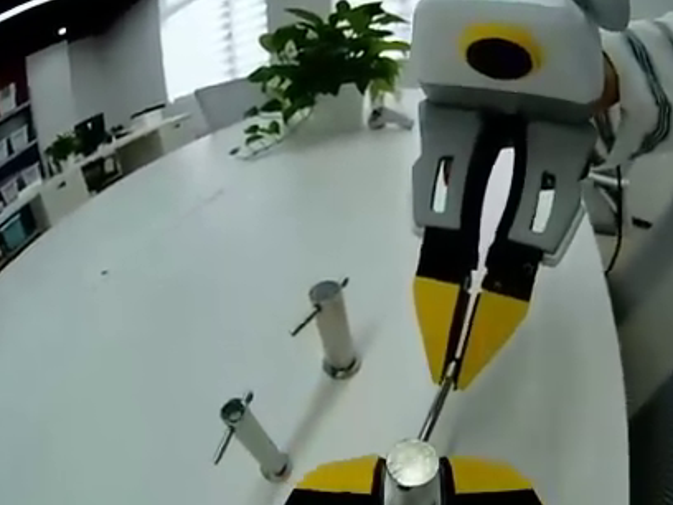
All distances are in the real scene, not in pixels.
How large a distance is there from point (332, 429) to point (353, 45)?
0.833 m

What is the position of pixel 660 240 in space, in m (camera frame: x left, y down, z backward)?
(-0.280, -0.025, -0.212)

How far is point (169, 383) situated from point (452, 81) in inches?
10.36

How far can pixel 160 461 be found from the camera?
17.8 cm

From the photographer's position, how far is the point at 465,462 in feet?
0.295

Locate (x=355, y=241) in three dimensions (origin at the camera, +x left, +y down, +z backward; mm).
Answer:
(-20, -11, -369)

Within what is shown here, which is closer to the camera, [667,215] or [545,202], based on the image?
[667,215]

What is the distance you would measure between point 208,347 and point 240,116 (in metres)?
1.343

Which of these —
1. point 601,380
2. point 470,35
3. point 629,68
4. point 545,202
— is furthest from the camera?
point 545,202

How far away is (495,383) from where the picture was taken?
195 millimetres

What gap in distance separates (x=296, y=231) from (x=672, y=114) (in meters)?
0.375

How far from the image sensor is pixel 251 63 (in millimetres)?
2933

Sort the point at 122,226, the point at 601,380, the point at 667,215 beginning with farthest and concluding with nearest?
1. the point at 122,226
2. the point at 667,215
3. the point at 601,380

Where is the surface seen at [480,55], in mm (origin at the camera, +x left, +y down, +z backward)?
(-44, -68, -97)

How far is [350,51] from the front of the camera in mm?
768

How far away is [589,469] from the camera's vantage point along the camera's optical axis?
0.128 meters

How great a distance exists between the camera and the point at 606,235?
961mm

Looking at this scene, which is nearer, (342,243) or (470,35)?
(470,35)

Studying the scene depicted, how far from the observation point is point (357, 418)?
0.192 metres

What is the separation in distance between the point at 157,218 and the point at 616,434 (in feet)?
2.115

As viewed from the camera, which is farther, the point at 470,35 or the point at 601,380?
the point at 601,380

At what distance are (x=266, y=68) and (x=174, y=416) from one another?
803 millimetres

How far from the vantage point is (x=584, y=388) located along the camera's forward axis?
0.574 ft
